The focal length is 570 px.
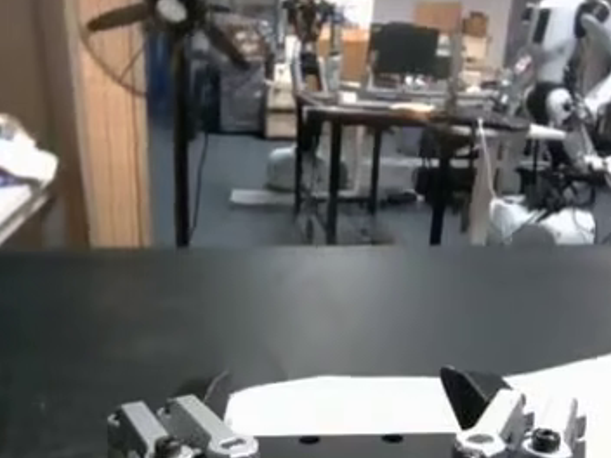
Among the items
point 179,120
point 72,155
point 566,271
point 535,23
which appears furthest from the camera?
point 535,23

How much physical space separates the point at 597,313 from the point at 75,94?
0.840 meters

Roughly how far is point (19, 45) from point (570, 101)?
7.244 ft

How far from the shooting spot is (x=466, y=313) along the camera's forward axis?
1.659 ft

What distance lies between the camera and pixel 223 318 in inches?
18.72

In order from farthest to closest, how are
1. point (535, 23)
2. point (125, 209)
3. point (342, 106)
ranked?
point (535, 23), point (342, 106), point (125, 209)

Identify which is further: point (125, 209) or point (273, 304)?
point (125, 209)

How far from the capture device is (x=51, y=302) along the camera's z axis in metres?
0.489

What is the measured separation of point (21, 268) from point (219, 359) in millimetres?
258

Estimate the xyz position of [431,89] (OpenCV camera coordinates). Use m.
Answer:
(0.829, -0.913, 3.757)

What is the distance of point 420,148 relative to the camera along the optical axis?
4465mm

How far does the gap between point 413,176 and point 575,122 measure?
1.676 metres

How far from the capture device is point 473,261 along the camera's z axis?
626 mm

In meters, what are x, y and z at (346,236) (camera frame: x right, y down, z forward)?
(0.228, 0.046, 3.173)

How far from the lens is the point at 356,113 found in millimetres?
2215

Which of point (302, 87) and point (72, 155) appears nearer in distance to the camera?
point (72, 155)

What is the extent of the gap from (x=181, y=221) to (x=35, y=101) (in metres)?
0.449

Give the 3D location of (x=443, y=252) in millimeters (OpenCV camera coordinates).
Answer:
(157, 27, 645)

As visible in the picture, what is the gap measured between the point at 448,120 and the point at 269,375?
1.465 m

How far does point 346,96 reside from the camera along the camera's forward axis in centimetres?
264.5

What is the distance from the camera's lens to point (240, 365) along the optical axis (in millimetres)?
410

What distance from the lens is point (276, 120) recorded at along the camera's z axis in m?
6.318

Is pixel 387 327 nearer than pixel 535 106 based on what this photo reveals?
Yes
